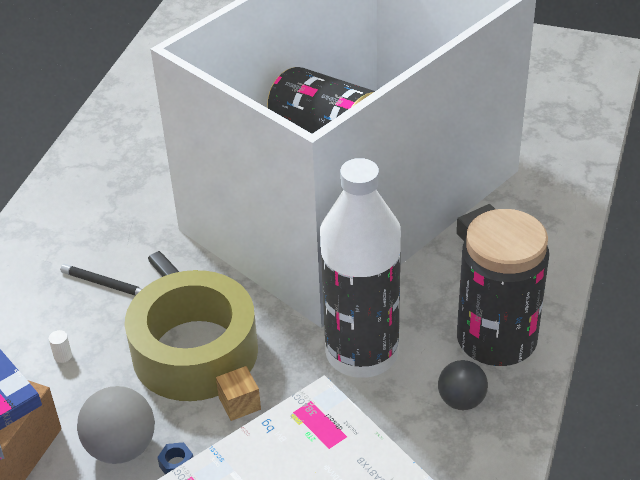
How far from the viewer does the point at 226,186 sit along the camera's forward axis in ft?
3.589

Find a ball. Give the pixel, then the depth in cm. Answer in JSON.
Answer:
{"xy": [462, 385], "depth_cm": 100.5}

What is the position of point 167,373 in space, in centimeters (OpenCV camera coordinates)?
(-13.1, 11.5, 102.8)

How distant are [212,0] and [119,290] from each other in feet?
1.698

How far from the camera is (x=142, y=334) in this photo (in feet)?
3.428

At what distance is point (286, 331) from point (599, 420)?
42.17 inches

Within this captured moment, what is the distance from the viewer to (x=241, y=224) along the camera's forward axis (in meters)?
1.112

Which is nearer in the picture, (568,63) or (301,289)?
(301,289)

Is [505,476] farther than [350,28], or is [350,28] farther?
[350,28]

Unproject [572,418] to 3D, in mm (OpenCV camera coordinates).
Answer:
(429, 303, 2030)

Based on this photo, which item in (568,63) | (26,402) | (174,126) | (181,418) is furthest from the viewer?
(568,63)

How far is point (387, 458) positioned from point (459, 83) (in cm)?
34.7

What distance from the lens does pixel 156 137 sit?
4.338 feet

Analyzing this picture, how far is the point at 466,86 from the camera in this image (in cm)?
109.6

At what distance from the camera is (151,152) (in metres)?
1.304

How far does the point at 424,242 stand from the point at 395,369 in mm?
162

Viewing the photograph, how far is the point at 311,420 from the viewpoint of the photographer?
999mm

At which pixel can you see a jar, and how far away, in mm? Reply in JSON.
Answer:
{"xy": [502, 287], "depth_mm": 992}

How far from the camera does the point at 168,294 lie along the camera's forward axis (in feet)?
3.558
